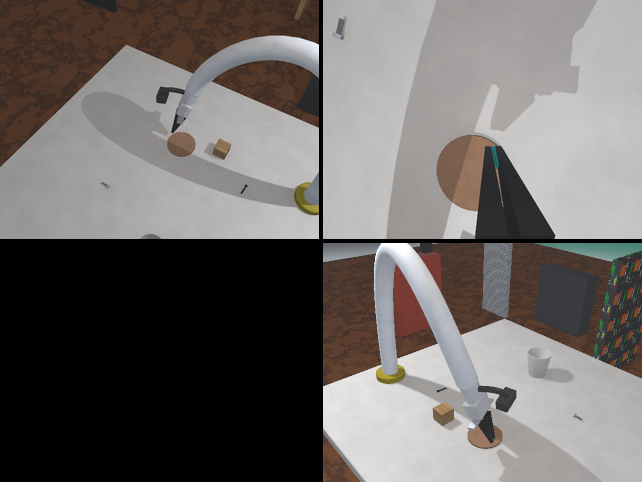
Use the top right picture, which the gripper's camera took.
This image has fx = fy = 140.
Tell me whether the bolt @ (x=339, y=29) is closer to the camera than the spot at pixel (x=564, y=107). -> No
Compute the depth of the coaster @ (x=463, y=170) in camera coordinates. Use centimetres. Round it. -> 16 centimetres
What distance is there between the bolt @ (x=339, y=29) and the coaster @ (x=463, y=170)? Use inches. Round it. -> 10 inches
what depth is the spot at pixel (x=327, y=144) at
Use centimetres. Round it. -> 21 centimetres
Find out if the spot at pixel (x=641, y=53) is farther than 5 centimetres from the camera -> Yes
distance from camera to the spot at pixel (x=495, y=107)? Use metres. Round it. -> 0.16 metres
